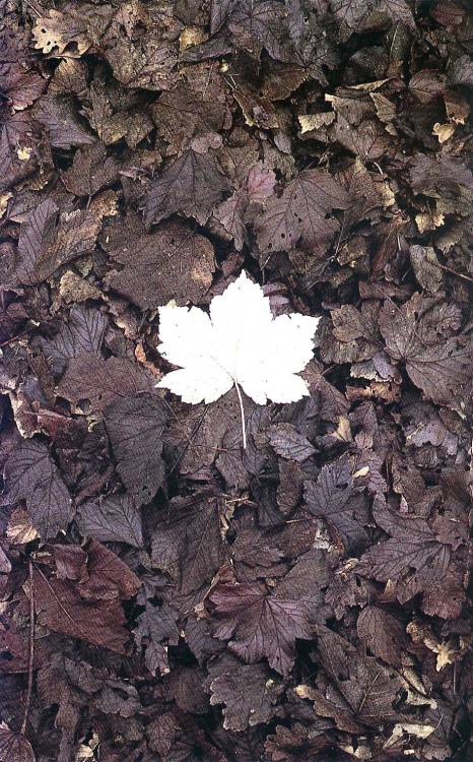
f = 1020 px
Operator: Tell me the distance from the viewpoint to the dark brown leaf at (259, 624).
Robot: around 948 mm
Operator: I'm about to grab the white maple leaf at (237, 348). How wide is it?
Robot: around 144 mm
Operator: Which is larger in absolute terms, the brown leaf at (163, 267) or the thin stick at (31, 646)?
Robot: the thin stick
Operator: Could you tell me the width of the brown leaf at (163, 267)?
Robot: around 73 mm
